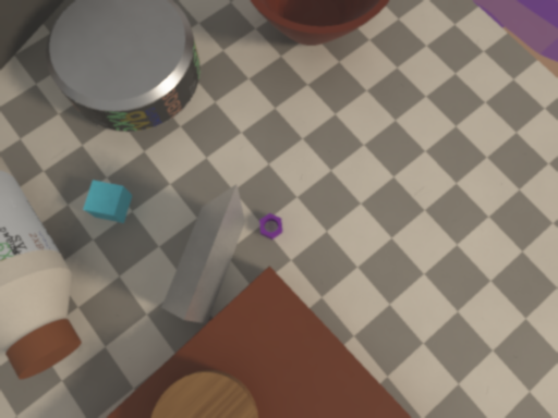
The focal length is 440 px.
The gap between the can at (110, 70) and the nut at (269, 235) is 8.5cm.
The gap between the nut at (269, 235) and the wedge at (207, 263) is 0.9cm.
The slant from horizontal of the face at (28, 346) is 2°.
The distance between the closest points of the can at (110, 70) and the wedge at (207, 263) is 5.9cm.
